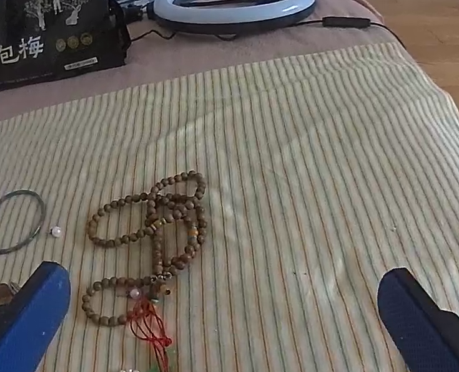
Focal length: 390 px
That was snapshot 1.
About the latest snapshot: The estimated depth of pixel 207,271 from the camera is 269mm.
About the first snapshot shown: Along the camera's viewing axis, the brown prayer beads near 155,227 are 282mm out.
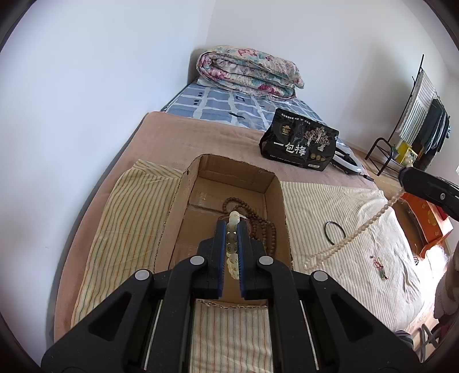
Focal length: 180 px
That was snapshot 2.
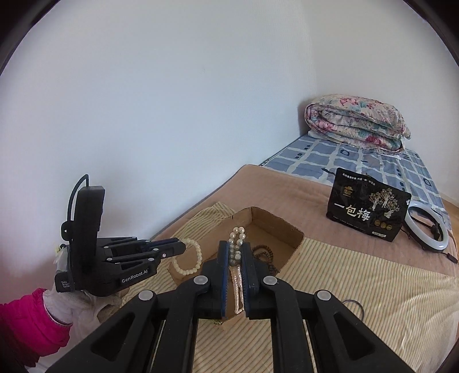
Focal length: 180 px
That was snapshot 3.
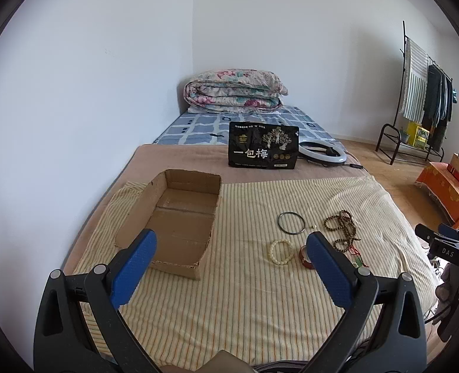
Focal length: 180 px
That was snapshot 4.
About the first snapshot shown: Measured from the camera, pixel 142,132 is 375mm away.
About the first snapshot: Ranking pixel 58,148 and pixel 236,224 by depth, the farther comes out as pixel 58,148.
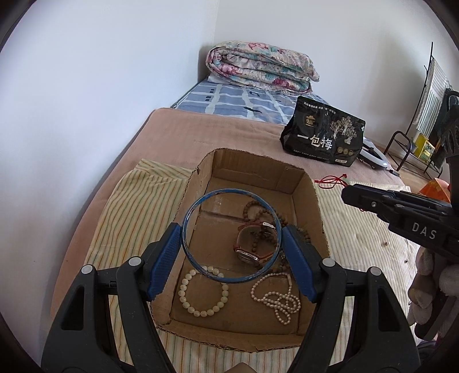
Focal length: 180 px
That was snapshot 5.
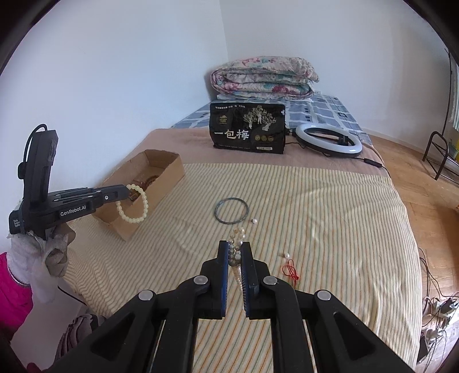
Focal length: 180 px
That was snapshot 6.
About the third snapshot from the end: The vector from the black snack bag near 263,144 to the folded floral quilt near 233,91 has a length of 797mm.
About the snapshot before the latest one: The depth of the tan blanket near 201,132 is 452mm.
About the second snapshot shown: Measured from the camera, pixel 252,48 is 1239mm away.
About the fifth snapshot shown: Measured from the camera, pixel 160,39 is 374mm away.
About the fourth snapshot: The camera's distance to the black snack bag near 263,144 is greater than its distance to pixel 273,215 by 146mm.
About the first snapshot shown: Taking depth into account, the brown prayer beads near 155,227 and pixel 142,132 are 129mm apart.
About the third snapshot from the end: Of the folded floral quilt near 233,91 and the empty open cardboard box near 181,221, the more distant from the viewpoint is the folded floral quilt.
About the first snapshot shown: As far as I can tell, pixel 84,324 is 246mm from the camera.
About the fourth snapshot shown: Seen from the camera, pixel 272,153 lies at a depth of 588mm.
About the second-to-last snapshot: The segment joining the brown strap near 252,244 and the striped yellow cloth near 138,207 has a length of 180mm.
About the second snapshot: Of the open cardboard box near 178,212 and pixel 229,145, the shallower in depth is the open cardboard box near 178,212.
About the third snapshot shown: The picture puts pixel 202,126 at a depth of 525mm.
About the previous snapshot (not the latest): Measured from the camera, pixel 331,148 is 418mm away.
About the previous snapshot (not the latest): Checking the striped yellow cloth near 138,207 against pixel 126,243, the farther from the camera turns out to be the striped yellow cloth near 138,207.
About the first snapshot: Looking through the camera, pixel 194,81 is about 422mm away.
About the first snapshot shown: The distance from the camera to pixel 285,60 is 436mm.
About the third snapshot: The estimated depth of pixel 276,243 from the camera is 414mm.
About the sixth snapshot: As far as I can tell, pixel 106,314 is 216mm from the camera.
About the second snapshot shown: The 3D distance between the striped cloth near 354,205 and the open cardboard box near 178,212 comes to 499mm.
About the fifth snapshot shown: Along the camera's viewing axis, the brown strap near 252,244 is 229mm out.
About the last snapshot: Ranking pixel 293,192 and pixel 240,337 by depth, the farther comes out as pixel 293,192.
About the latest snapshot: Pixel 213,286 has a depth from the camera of 74mm.
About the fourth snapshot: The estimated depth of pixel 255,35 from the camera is 1236mm.
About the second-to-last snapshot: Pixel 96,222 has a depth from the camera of 212mm.
